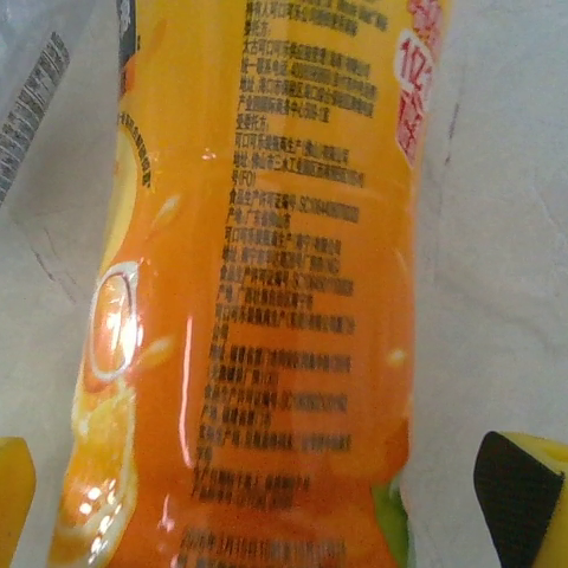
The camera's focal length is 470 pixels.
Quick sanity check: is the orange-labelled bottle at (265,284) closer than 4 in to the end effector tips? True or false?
true
